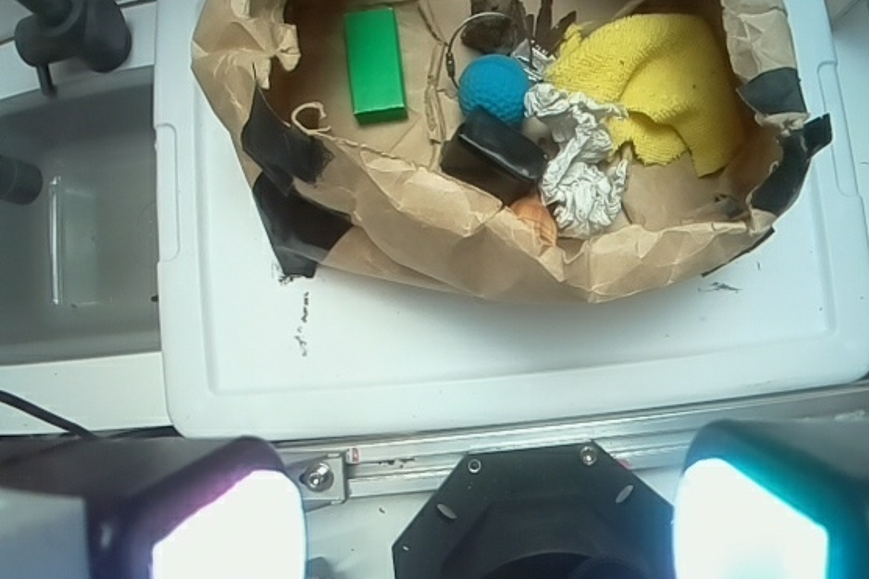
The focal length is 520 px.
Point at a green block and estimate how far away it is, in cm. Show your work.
Position in the image: (375, 63)
Edges: (348, 68), (401, 63)
Size in pixels = √((401 − 348)² + (68 − 63)²) = 53 px
True size ≈ 3.2 cm
Depth = focal length × true size ÷ size in pixels = 520 × 3.2 ÷ 53 = 31.4 cm
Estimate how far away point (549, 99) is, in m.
0.269
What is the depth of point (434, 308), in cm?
29.9
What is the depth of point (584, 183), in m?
0.271
